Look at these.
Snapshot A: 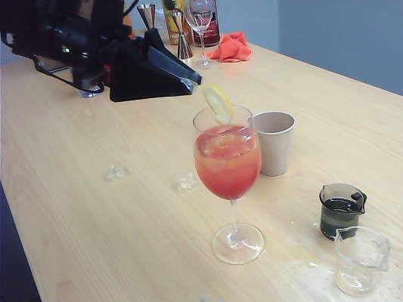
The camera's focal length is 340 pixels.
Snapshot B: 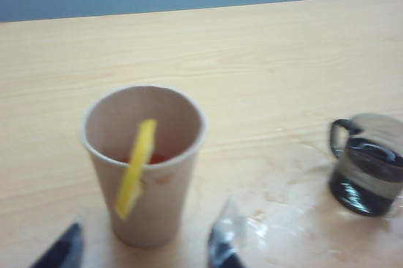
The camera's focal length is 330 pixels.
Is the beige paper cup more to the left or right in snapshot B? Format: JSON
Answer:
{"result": "left"}
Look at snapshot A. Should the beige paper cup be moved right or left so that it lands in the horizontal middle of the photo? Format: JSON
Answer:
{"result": "left"}
